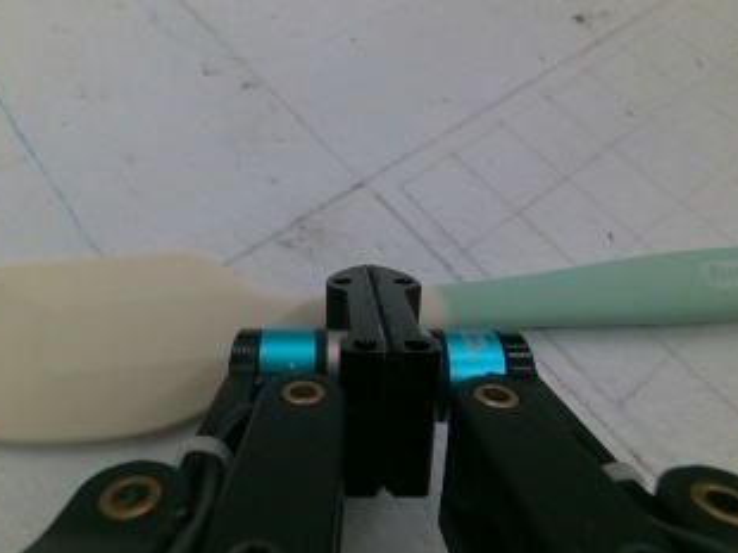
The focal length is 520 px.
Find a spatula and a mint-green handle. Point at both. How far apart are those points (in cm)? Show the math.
Spatula: pixel (82, 356), depth ≈ 10.9 cm
Mint-green handle: pixel (720, 284), depth ≈ 11.6 cm
Difference in the image plane ≈ 14.2 cm
Depth difference = 11.6 - 10.9 = 0.7 cm
Distance = √(difference in the image plane² + depth difference²) = √(14.2² + 0.7²) = 14.2 cm
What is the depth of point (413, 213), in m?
0.131
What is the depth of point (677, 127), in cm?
15.1
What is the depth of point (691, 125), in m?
0.151
